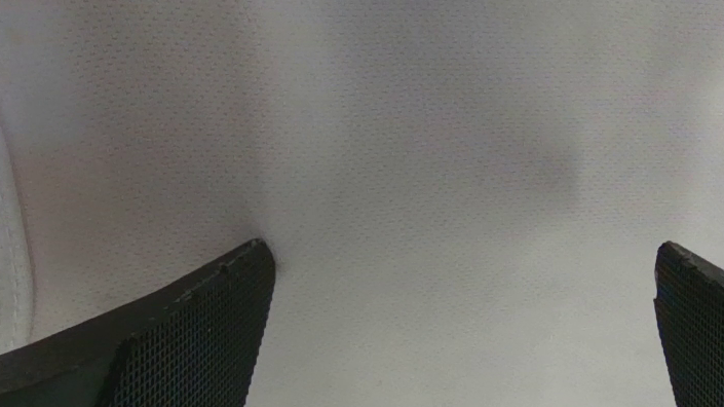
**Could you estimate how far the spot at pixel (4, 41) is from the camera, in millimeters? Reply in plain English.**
The spot at pixel (4, 41) lies at roughly 129mm from the camera.

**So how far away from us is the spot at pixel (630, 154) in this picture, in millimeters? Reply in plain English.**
From where the picture was taken, the spot at pixel (630, 154) is about 165mm away.

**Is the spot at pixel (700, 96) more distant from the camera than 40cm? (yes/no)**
No.

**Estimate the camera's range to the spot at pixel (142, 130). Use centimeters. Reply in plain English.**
The z-distance from the camera to the spot at pixel (142, 130) is 14.1cm.

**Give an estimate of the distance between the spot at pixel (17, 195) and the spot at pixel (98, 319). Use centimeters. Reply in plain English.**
The spot at pixel (17, 195) and the spot at pixel (98, 319) sit about 5.1cm from each other.

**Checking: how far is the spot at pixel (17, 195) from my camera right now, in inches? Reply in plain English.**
The range from the camera to the spot at pixel (17, 195) is 5.7in.

